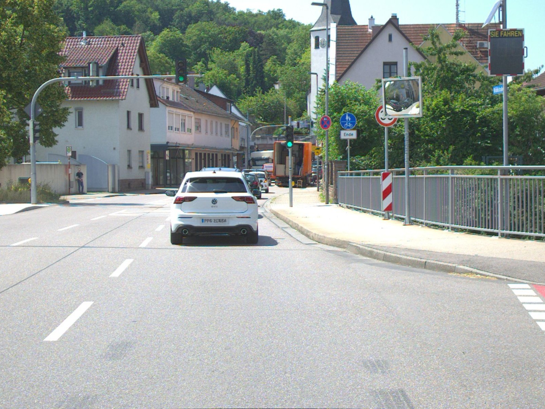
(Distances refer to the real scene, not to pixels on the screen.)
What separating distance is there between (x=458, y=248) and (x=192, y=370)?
1079 centimetres

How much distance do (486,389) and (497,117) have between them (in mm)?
38691

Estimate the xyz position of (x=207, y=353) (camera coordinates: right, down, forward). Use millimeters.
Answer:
(-543, 1243, 9787)

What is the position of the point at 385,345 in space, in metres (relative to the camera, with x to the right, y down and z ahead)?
(0.99, 1.23, 10.26)

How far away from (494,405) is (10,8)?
46.7m

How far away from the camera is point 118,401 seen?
7.91 meters

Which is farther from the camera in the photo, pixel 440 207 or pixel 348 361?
pixel 440 207

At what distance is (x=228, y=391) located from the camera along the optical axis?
326 inches

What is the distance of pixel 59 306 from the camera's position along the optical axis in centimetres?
1320

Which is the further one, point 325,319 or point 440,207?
point 440,207

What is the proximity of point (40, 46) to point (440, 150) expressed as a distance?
1926 centimetres

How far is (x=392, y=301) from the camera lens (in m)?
13.3

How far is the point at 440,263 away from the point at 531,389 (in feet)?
28.7

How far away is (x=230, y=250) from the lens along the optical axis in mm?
21114

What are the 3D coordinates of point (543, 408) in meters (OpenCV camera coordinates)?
(1.79, 1.33, 7.71)

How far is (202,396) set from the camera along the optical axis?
7.98 meters

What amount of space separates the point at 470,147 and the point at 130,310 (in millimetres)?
34713

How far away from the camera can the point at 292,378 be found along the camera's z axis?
8702 millimetres

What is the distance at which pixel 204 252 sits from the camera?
810 inches

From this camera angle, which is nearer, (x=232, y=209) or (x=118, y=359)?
(x=118, y=359)

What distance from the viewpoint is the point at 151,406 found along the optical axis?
25.5ft

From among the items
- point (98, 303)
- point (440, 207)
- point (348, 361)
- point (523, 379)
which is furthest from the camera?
point (440, 207)

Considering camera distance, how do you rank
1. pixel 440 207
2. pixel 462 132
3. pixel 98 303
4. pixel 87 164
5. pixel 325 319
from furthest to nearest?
pixel 87 164, pixel 462 132, pixel 440 207, pixel 98 303, pixel 325 319
